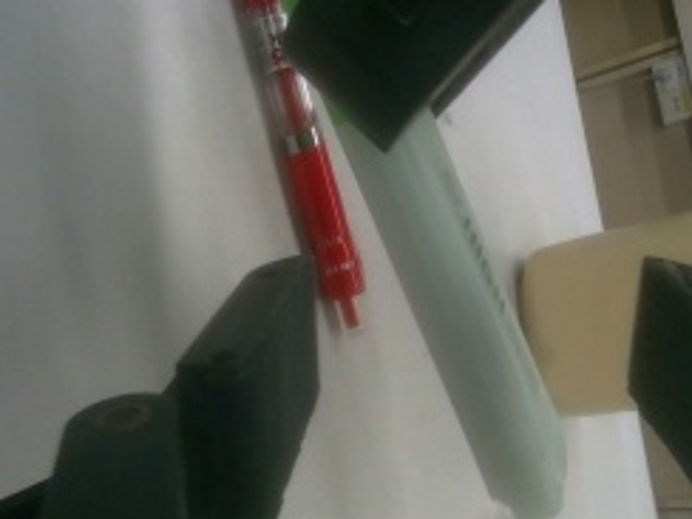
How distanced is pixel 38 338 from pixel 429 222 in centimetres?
7.2

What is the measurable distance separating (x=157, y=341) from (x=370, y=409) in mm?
76

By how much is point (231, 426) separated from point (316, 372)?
30 millimetres

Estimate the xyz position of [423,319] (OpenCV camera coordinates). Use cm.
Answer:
(1.4, 1.0, 10.5)

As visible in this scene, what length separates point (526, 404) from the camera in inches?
4.18

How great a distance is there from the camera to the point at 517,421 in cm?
10.5

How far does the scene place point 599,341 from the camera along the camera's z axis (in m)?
0.26

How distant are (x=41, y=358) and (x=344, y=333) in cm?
8.8

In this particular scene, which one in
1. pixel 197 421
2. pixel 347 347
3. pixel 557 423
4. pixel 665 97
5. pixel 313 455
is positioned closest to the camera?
pixel 197 421

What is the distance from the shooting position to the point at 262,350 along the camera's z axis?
74 mm

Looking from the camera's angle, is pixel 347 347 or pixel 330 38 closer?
pixel 330 38

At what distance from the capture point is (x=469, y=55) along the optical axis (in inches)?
3.30

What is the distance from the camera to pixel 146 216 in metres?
0.14

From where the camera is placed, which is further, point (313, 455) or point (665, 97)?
point (665, 97)

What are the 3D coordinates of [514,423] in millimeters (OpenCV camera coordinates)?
(30, 29, 105)

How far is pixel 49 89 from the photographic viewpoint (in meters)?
0.13

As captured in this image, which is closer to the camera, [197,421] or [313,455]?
[197,421]

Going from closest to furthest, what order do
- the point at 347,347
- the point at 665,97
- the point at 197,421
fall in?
1. the point at 197,421
2. the point at 347,347
3. the point at 665,97

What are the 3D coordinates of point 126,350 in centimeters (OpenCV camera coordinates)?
(-4.3, 1.8, 12.9)

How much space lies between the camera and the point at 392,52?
85 millimetres

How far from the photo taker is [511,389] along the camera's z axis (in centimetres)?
10.5

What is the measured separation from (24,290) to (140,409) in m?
0.06

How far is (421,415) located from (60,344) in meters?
0.12
